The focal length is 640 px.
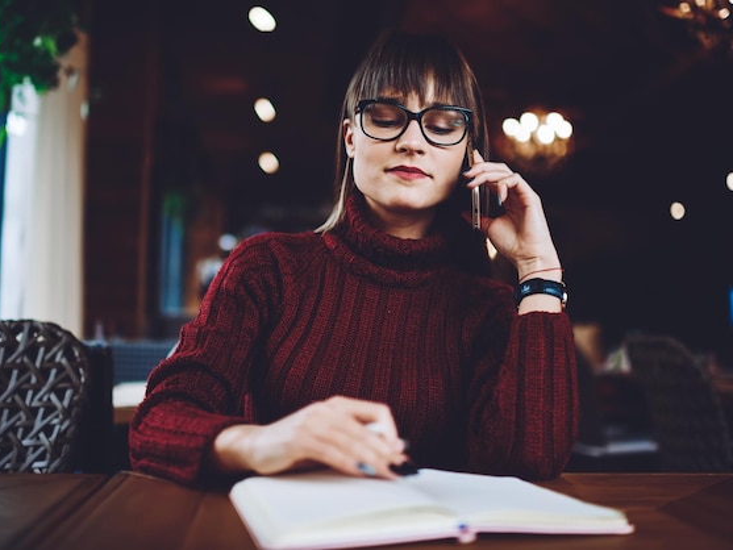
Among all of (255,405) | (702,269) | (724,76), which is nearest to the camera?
(255,405)

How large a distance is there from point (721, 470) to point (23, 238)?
3554mm

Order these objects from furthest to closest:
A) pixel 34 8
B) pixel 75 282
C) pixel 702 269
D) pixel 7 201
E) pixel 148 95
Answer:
pixel 702 269 > pixel 148 95 > pixel 75 282 > pixel 7 201 > pixel 34 8

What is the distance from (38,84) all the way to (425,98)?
1.76 m

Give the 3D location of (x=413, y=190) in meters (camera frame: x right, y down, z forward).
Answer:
(0.09, -0.16, 1.18)

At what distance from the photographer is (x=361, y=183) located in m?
1.23

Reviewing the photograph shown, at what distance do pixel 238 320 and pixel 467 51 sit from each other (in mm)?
6108

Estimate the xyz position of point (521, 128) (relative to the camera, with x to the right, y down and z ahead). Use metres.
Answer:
(1.45, -1.37, 5.97)

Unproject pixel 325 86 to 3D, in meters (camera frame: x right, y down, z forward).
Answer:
(-0.45, -2.10, 7.09)

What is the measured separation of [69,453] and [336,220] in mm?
685

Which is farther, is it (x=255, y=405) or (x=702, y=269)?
(x=702, y=269)

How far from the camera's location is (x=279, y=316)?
1204mm

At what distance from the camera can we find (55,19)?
2305 mm

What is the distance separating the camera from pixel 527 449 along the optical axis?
1.03m

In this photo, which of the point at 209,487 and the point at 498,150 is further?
the point at 498,150

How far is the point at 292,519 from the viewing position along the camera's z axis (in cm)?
60

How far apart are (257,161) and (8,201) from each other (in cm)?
858

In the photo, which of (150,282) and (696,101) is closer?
(150,282)

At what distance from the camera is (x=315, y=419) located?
0.70 meters

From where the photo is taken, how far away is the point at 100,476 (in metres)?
0.88

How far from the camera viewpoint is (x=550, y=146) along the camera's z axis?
235 inches

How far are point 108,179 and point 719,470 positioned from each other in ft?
14.4

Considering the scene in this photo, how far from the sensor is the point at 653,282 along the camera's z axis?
10.8 m
